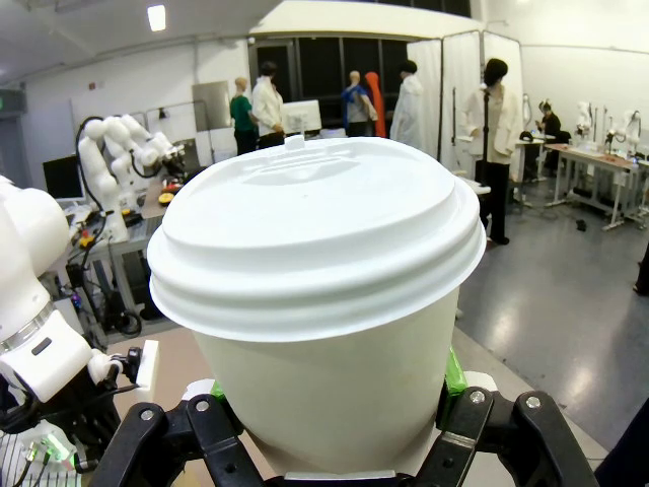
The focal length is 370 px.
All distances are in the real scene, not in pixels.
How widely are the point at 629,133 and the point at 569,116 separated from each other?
1.69 m

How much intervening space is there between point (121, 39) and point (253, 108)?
100.60 inches

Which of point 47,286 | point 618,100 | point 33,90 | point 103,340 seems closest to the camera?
point 47,286

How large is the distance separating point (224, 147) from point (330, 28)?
116.60 inches

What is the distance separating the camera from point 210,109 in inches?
235.14

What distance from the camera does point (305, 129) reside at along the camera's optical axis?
5.06 m

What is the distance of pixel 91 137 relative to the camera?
1691 mm

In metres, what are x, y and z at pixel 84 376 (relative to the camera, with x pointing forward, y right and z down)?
(0.269, -0.216, 0.112)

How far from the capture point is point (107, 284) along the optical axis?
237.0 cm

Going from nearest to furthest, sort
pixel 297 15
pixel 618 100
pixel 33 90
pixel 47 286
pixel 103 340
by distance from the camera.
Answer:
pixel 47 286
pixel 103 340
pixel 618 100
pixel 33 90
pixel 297 15

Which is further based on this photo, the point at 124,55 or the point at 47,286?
the point at 124,55

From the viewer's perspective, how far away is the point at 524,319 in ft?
7.82

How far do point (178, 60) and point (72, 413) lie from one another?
6.62 metres

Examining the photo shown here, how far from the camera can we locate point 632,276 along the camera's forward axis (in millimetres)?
2642

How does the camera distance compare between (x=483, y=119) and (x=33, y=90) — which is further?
(x=33, y=90)

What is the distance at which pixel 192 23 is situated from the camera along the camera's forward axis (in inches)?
175.35

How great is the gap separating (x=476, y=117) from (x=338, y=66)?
4539mm

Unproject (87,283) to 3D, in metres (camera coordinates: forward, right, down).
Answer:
(1.959, -1.472, 0.197)

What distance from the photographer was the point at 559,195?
4702 mm

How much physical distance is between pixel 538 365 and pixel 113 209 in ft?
8.98

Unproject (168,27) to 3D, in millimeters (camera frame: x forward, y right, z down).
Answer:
(4346, -2274, -3262)

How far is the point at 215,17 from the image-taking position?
439.5cm

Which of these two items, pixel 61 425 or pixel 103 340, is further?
pixel 103 340
